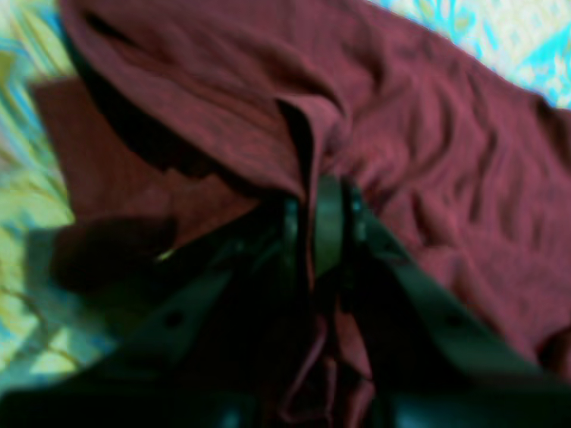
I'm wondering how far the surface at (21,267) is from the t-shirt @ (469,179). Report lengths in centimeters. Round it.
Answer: The distance is about 21 cm.
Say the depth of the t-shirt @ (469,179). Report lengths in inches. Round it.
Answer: I'd say 7 in.
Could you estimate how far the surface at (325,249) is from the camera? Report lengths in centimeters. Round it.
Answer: Depth: 10 cm.
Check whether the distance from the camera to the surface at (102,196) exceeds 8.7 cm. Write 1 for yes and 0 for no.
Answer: 1
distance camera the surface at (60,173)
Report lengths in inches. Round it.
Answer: I'd say 5 in.
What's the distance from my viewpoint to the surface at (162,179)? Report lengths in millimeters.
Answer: 136 mm from the camera.
